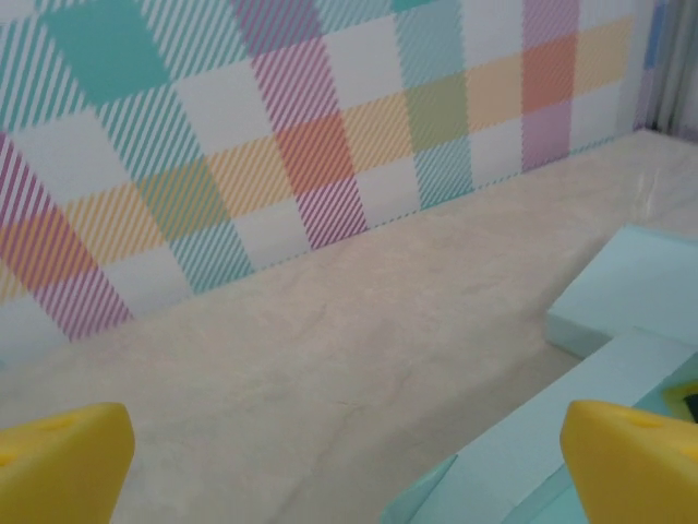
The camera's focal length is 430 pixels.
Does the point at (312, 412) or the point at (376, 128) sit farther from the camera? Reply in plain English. The point at (376, 128) is further.
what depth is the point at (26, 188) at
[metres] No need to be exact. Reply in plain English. 0.47 meters, roughly.
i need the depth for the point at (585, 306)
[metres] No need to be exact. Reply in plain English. Around 0.36 meters.
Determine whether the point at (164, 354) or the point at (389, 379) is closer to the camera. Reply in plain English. That would be the point at (389, 379).
